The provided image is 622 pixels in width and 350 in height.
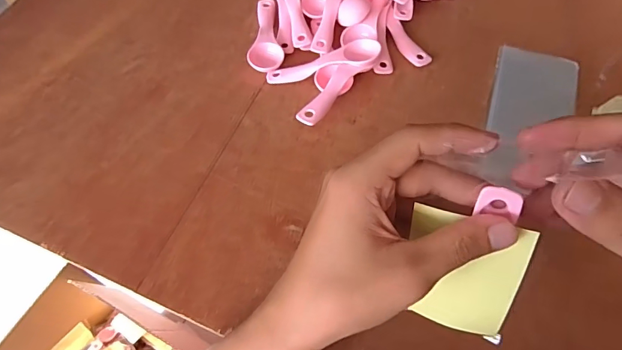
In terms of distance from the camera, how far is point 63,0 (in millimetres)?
502

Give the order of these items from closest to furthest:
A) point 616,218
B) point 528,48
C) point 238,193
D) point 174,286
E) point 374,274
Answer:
1. point 616,218
2. point 374,274
3. point 174,286
4. point 238,193
5. point 528,48

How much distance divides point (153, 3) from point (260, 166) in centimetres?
26.2

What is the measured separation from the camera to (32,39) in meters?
0.47

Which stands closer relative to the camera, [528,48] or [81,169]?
[81,169]

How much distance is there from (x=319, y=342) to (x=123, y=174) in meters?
0.25

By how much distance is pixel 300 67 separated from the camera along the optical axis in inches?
16.93

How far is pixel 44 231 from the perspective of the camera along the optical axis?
1.133ft

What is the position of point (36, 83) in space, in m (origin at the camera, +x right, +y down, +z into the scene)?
(-0.286, -0.096, 0.420)

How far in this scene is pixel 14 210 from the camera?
35.9cm

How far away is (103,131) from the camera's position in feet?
1.28

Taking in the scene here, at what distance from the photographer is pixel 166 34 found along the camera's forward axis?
0.46 m

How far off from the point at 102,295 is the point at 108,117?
1.691ft

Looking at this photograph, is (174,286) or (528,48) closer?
(174,286)

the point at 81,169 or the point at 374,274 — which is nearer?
the point at 374,274

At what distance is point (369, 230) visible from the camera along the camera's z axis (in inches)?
8.22

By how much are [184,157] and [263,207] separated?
9.0cm

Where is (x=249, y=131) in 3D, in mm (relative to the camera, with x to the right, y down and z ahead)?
(-59, -42, 400)

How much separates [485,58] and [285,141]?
0.23 m

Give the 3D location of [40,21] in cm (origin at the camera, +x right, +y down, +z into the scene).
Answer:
(-32.5, -18.4, 48.4)

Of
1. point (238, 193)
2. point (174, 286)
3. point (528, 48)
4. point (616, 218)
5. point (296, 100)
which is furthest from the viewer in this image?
point (528, 48)

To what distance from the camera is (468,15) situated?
0.49 metres

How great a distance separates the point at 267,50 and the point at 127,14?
18.4 cm
